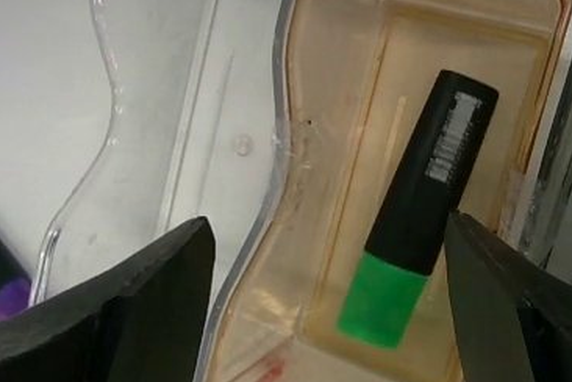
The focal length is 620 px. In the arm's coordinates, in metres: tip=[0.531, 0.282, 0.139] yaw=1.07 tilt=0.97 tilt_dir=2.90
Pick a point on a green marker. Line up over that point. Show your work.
Green marker: pixel (403, 243)
Where the gripper would land: (409, 214)
Offset right in the image: about -0.002 m
Offset up in the image: about -0.010 m
Image right, in the arm's axes = (cos(yaw), sin(yaw)) = (cos(1.07), sin(1.07)) = (0.480, 0.877)
Image up, in the arm's axes = (-sin(yaw), cos(yaw)) = (-0.877, 0.480)
Move = offset right * image right + offset up * image up = -0.002 * (0.480, 0.877) + (-0.010) * (-0.877, 0.480) = (0.008, -0.007) m
New position = tip + move = (0.531, 0.282) + (0.008, -0.007) = (0.539, 0.275) m
Distance to move = sqrt(0.008^2 + (-0.007)^2) = 0.011 m
Lined up before the move (within 0.02 m)? 0.011 < 0.02, so yes
